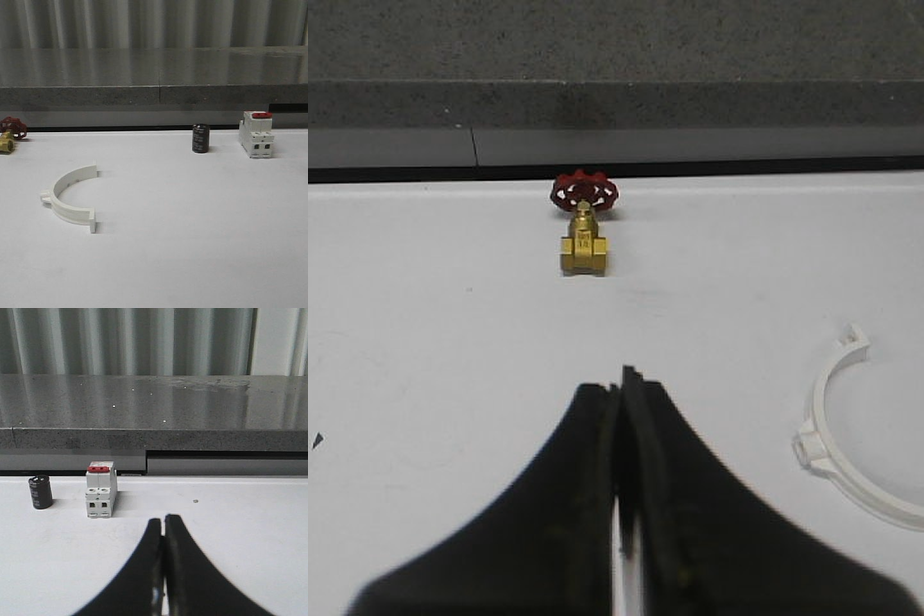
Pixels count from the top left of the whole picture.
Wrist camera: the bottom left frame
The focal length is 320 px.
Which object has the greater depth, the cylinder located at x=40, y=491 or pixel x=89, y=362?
Pixel x=89, y=362.

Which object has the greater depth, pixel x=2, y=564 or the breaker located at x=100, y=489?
The breaker located at x=100, y=489.

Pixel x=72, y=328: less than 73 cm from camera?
No.

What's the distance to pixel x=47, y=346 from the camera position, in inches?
42.1 in.

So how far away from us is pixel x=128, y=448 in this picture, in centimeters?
56.2 cm.

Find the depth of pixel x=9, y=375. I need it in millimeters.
1071 mm.

